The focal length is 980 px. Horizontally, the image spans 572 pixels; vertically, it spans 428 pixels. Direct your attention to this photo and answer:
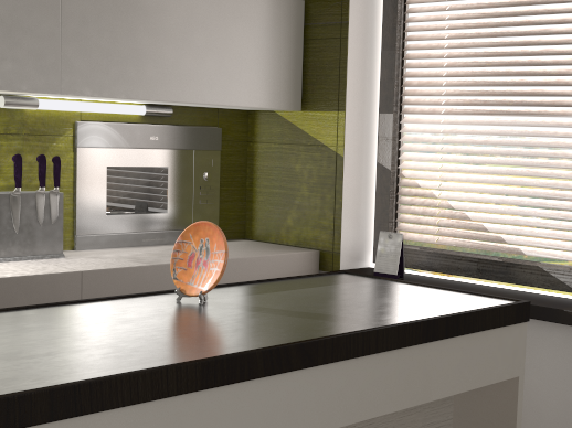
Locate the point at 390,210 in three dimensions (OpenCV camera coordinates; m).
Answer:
(0.41, -0.02, 3.83)

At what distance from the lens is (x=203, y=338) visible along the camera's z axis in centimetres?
195

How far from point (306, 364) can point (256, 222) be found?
7.42 ft

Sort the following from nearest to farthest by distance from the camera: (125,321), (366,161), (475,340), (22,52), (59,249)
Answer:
1. (125,321)
2. (475,340)
3. (22,52)
4. (59,249)
5. (366,161)

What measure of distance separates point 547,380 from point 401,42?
1.44 m

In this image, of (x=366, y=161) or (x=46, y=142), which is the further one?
(x=366, y=161)

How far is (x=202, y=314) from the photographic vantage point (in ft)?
7.21

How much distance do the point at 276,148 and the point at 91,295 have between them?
1.18 m

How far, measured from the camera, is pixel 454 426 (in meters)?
2.63

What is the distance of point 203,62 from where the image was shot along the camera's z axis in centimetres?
357

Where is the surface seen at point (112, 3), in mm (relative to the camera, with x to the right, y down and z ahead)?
(-562, -685, 3293)

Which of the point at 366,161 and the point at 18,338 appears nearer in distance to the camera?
the point at 18,338

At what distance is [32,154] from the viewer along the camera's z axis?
11.5 ft

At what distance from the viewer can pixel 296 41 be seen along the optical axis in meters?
3.87

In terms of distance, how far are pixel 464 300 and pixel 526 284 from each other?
98 centimetres

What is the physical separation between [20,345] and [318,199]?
2.15 metres

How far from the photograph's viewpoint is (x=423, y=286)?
2704 millimetres

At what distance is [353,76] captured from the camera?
3786 mm

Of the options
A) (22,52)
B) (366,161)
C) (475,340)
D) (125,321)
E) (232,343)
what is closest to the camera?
(232,343)

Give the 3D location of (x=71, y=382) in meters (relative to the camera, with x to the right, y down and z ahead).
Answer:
(-0.34, 0.27, 1.58)

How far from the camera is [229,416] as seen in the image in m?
1.80

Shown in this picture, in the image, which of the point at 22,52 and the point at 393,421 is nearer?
the point at 393,421

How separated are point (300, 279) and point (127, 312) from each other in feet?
2.26
